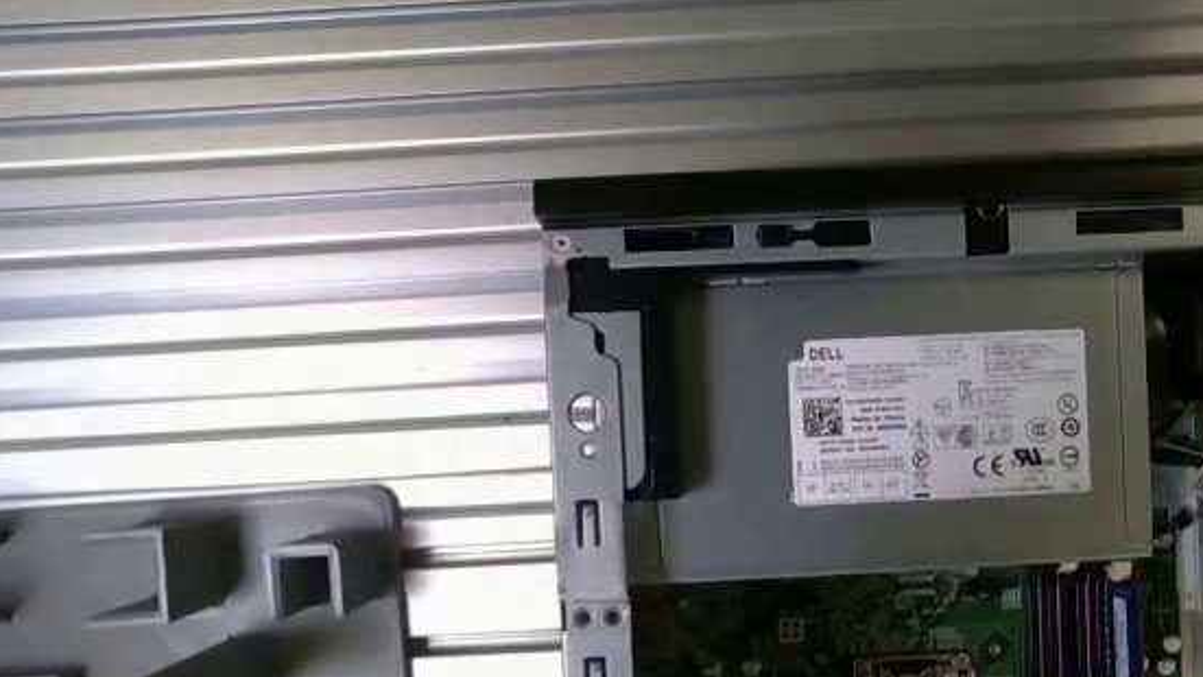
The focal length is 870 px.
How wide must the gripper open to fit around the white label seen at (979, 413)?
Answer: 4 cm
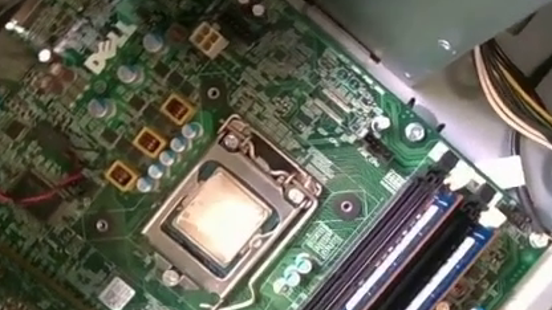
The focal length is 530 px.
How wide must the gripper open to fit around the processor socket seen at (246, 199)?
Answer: 7 cm
